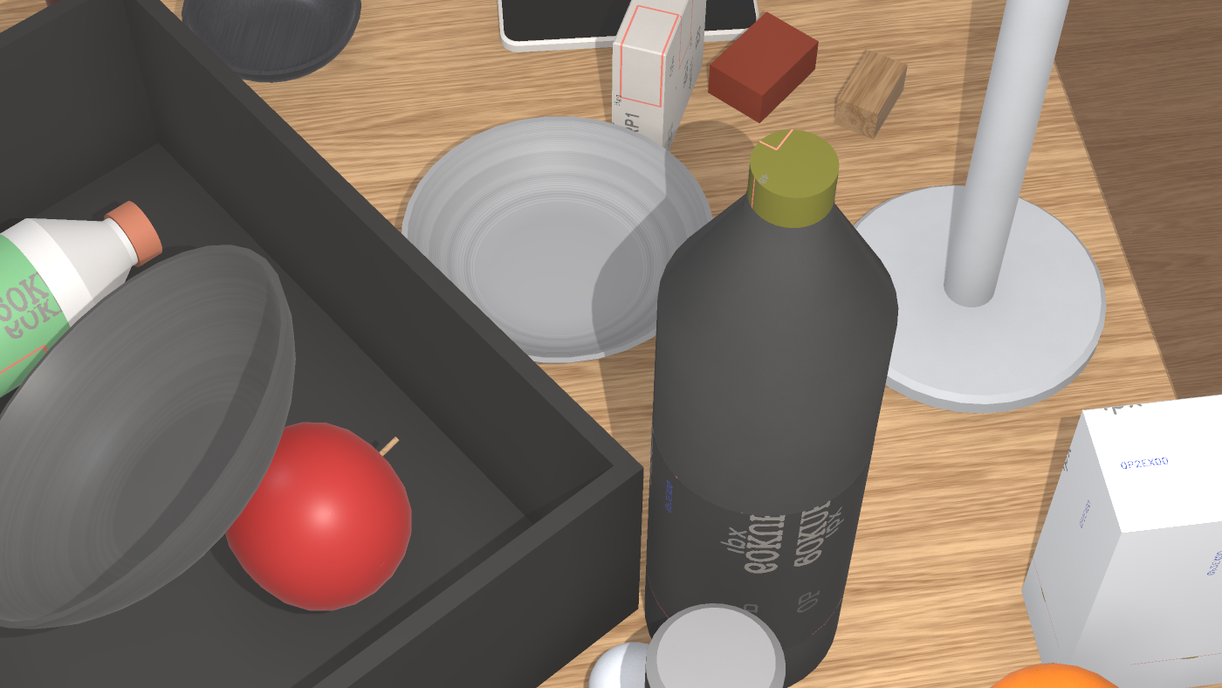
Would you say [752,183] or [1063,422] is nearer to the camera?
[752,183]

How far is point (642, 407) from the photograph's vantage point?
1.034 m

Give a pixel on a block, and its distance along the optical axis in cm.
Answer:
[763, 67], 113.4 cm

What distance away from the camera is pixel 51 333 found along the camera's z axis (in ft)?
3.286

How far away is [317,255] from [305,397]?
6.9 cm

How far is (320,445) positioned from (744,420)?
0.720 feet

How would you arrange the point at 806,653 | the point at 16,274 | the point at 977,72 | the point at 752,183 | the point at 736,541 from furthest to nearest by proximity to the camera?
the point at 977,72, the point at 16,274, the point at 806,653, the point at 736,541, the point at 752,183

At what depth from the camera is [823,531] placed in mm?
841

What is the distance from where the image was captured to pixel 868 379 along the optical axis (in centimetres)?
76.7

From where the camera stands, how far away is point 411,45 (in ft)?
3.841

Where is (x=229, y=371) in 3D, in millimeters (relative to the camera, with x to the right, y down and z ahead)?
(-169, 12, 949)

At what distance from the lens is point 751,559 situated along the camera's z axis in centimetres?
84.6

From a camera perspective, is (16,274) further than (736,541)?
Yes

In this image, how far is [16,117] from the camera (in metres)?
1.041

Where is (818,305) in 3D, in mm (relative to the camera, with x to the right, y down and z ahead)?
(72, -13, 741)

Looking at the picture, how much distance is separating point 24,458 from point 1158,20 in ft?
5.715

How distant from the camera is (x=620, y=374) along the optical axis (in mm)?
1045

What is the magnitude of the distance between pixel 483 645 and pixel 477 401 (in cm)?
12.8
